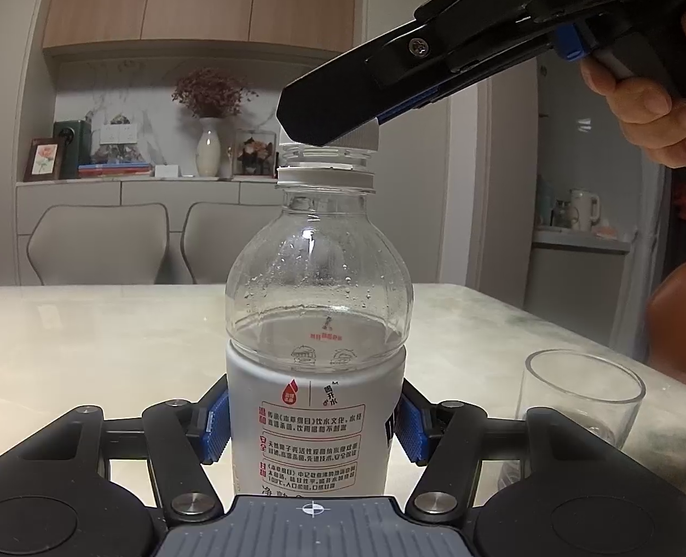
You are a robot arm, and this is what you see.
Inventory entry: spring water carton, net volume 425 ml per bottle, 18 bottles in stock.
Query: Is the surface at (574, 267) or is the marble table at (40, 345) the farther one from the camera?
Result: the surface at (574, 267)
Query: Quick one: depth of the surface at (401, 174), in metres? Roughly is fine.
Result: 1.5 m
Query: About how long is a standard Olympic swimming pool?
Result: A standard Olympic swimming pool is 50 metres long.
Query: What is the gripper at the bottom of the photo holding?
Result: It is holding a clear plastic bottle with a white label.
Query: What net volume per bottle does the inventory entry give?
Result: The entry gives a net volume of 425 ml per bottle.
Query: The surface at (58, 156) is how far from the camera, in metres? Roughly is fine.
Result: 1.2 m
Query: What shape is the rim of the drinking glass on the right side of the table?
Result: The rim of the drinking glass is round.
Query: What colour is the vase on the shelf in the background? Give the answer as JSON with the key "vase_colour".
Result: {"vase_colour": "white"}
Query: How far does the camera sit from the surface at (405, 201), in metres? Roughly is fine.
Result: 1.5 m
